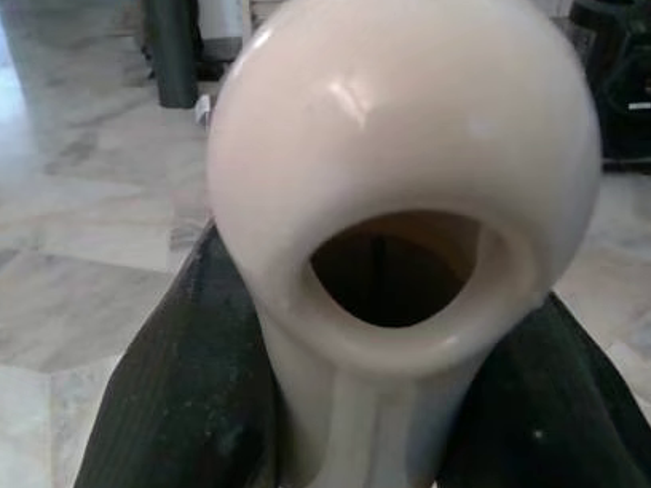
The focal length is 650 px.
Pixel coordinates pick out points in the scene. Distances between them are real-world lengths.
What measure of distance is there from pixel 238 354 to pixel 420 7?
0.04 m

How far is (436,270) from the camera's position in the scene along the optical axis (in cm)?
6.3

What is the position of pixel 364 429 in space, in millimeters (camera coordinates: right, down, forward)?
(4, 19, 67)

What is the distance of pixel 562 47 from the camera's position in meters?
0.06

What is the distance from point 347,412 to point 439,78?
1.31 inches

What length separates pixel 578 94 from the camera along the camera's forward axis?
0.206 feet

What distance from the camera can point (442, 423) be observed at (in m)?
0.07

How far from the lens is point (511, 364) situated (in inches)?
2.90

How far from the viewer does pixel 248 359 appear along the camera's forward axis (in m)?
0.07

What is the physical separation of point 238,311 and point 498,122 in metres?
0.03

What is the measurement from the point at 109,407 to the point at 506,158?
1.80 inches

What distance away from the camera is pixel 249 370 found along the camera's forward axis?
66 mm

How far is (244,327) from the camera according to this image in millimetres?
68

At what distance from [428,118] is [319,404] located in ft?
0.10

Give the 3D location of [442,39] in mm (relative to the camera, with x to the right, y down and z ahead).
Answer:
(10, -18, 56)

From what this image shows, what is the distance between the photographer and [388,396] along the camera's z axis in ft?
0.21

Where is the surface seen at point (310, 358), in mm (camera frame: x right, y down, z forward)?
(-1, 10, 61)
